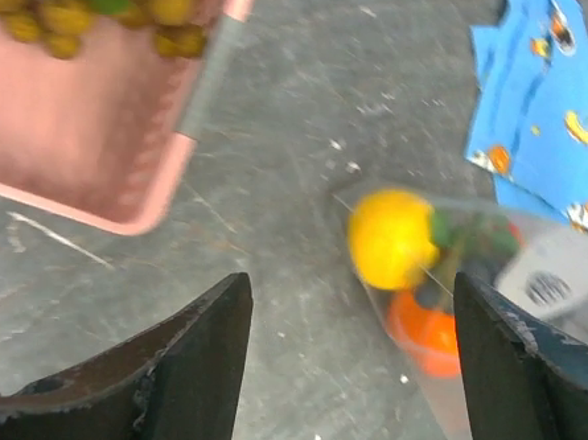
How much more must the gripper move forward for its fingers to be level with the yellow lemon at (x=391, y=238), in centimetres? Number only. -> 15
What lateral offset separates the yellow lemon at (x=391, y=238) from the gripper's fingertips, in centimetres? -> right: 3
